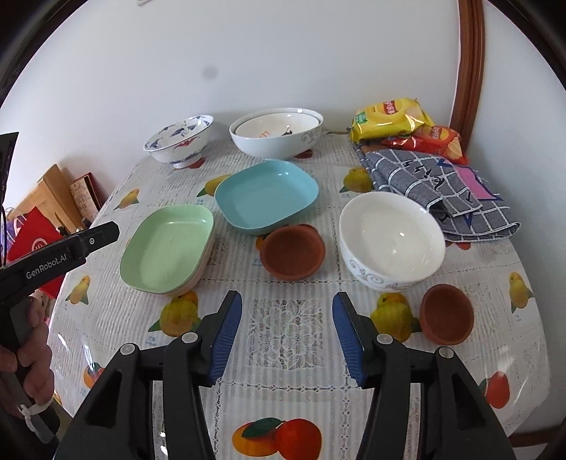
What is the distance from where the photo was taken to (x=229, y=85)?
42.8cm

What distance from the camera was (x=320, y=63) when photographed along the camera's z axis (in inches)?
15.24

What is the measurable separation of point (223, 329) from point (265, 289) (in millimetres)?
162

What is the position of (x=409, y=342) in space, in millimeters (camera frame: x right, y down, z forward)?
(129, 106, 187)

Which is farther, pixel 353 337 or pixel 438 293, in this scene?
pixel 438 293

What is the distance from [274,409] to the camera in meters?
0.161

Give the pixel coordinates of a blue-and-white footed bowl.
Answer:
(180,140)

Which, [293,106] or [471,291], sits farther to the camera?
[293,106]

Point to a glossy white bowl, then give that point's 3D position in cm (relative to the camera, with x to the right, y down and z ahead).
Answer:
[391, 239], at (12.7, -0.3, 24.7)

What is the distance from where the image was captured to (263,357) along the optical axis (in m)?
0.195

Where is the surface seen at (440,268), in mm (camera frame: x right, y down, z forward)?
(201, 36, 236)

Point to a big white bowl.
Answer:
(278,136)

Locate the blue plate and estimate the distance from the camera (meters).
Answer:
(265,195), 0.339 meters

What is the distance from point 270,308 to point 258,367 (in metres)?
0.067

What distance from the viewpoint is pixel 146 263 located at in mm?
274

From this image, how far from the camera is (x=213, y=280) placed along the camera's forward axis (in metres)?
0.258

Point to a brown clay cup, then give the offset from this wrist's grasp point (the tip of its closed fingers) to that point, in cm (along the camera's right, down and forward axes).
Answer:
[291, 251], offset (0.3, -2.5, 12.7)

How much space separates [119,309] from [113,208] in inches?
11.36

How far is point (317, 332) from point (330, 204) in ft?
0.623

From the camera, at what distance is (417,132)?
1.223 feet

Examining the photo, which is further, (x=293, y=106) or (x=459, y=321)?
(x=293, y=106)

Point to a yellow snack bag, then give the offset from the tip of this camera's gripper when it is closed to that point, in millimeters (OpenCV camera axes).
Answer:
(387, 118), offset (205, -292, 237)

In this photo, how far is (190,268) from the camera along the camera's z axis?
10.27 inches
